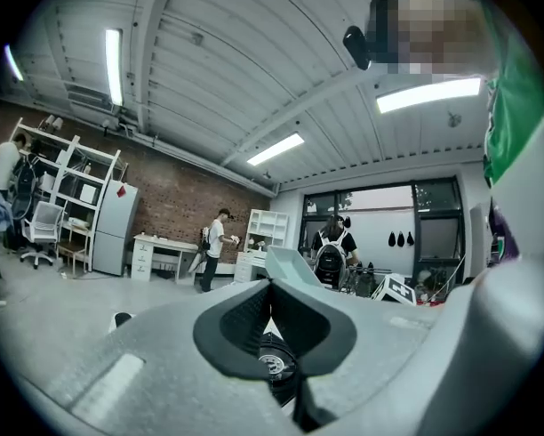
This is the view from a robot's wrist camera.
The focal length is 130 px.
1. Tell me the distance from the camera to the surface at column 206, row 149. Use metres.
2.78
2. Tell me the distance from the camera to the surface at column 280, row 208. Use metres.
4.04
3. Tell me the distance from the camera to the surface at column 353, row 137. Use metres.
1.79
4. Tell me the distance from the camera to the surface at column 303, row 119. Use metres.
1.69
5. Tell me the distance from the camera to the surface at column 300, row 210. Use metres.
3.67
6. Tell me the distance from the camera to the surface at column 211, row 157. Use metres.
3.07
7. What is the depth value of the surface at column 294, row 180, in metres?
3.73
